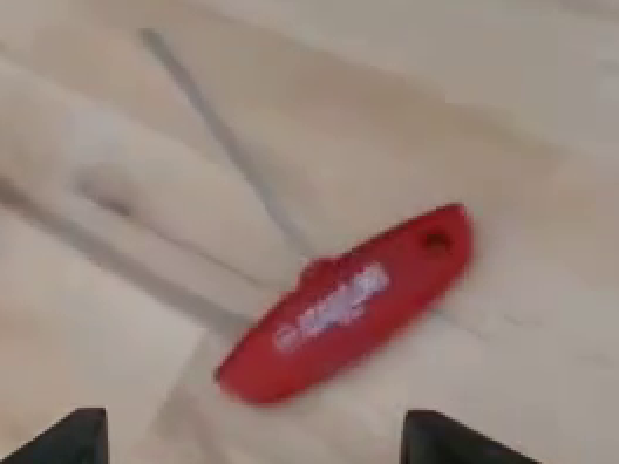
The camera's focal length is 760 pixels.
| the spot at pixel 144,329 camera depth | 0.220 meters |
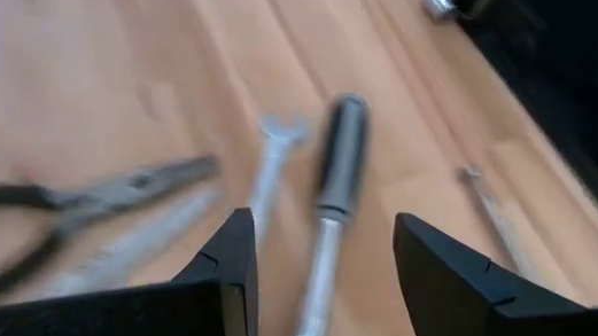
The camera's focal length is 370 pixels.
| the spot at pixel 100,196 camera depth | 0.196 meters |
